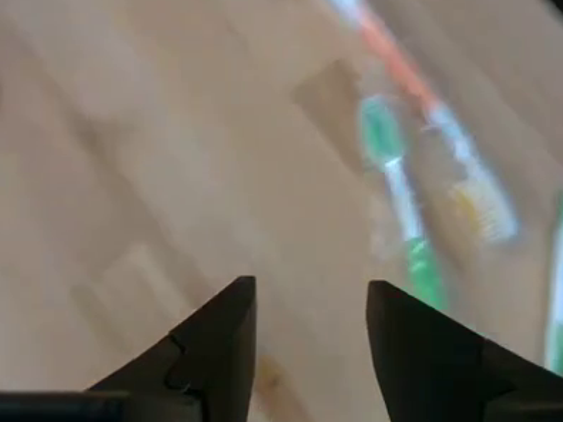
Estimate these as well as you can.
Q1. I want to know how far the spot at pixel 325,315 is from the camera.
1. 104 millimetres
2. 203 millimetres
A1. 2.

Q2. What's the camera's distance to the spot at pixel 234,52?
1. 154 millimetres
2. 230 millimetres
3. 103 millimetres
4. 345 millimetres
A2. 2.

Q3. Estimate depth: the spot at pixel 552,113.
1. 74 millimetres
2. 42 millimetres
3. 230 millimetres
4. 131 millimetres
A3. 3.

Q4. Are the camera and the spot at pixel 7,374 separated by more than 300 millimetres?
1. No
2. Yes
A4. 1.

